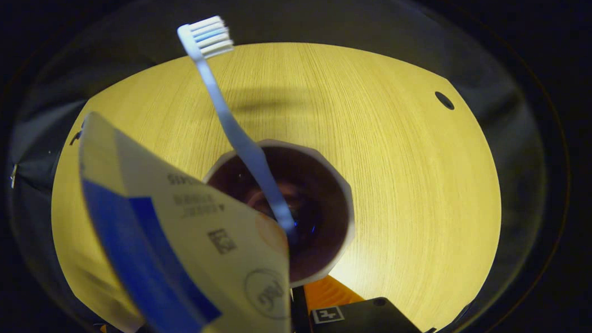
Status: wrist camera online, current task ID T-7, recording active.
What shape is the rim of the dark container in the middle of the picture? Its rim is roughly round with angular, faceted edges.
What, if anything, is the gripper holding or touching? Possibly a white and blue packet
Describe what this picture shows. A fisheye view looks down on a light wood-grain table where a pale blue toothbrush stands in a dark cup, with a white and blue printed item in the foreground.
Is the cup @ (332,173) located more distant from the camera compared to pixel (411,235)? No.
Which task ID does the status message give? The task ID is T-7.
